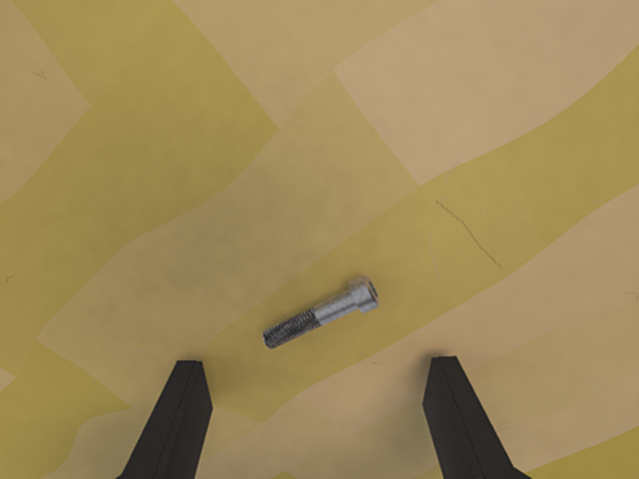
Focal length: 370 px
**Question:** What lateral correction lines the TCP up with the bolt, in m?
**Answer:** 0.002 meters right or so.

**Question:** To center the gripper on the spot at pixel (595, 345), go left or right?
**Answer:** I'm going with right.

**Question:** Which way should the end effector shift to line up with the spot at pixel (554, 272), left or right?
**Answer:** I'm going with right.

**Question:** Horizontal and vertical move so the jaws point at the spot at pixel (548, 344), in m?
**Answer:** You'd go 0.073 meters right and 0.010 meters up.

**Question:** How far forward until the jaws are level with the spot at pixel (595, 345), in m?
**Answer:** 0.006 meters along the approach axis.

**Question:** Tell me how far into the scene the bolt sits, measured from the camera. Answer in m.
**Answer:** About 0.097 meters from the camera.

